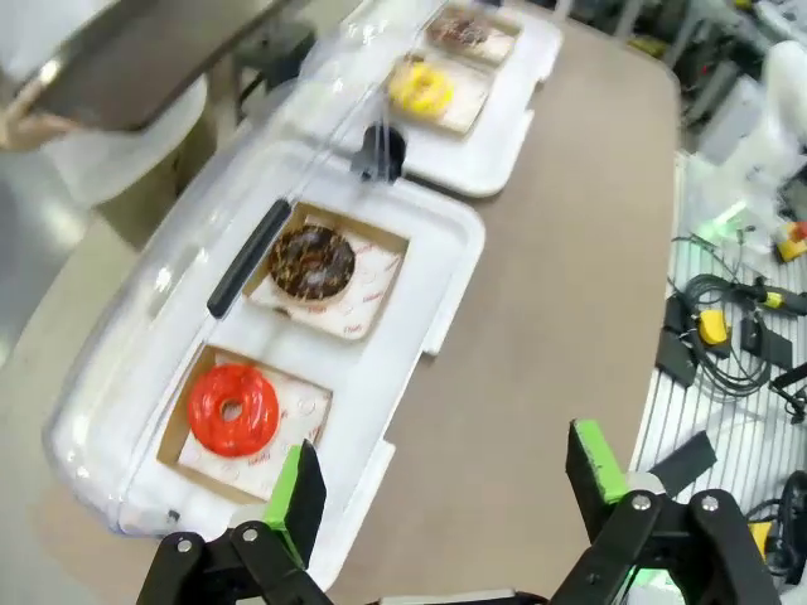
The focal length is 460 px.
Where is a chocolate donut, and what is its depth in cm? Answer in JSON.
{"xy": [312, 261], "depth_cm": 47.0}
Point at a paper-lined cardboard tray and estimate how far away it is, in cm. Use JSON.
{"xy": [348, 315], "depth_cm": 47.9}
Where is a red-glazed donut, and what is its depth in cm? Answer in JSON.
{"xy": [233, 385], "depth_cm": 41.1}
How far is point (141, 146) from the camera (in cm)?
69.1
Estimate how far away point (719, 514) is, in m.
0.078
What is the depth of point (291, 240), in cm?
47.5
